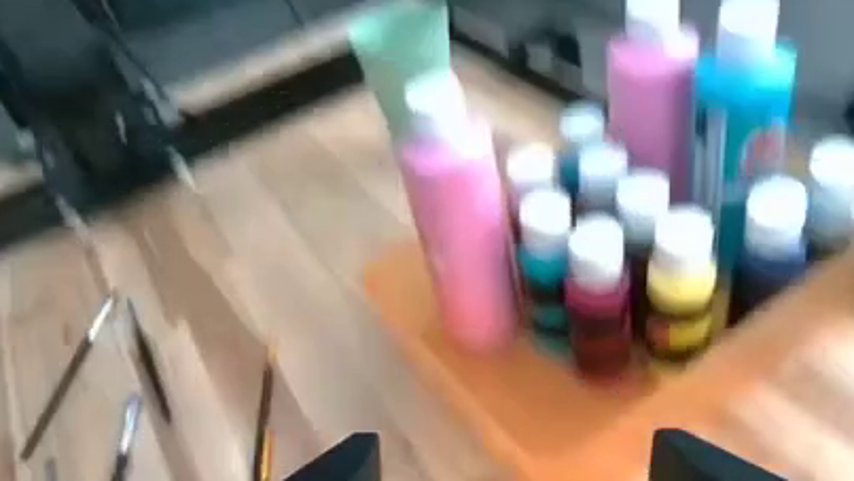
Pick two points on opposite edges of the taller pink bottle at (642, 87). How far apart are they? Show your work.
True size ≈ 4.6 cm
Opposite edges: (606, 86), (691, 89)
Size in the image = √((691 - 606)² + (89 - 86)²) = 85 px
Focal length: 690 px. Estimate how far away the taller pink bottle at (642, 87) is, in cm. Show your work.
Distance from the camera = focal length × true size / size in the image = 690 × 4.6 / 85 = 37.3 cm
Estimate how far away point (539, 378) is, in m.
0.410
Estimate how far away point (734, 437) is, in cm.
35.7
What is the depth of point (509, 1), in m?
2.876
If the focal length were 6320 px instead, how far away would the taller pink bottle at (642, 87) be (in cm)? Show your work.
Distance from the camera = focal length × true size / size in the image = 6320 × 4.6 / 85 = 342.0 cm
